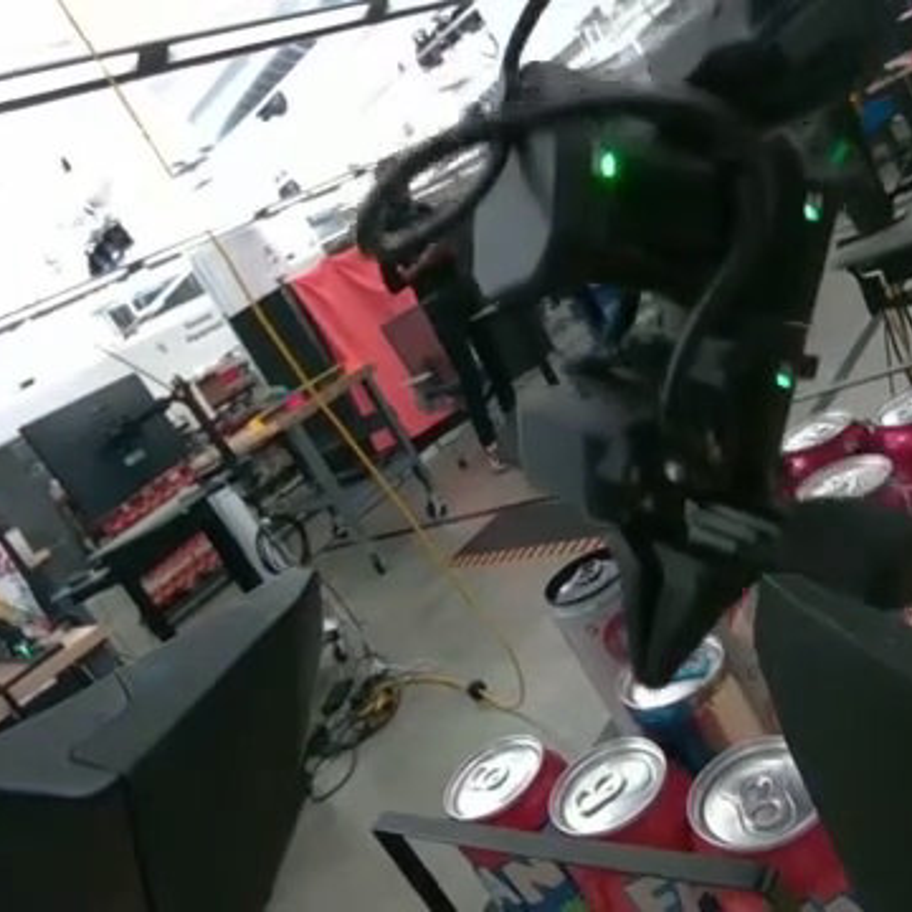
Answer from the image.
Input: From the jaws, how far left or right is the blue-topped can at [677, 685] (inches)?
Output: right 3.3 in
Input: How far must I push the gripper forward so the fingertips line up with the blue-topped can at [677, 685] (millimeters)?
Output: 216 mm
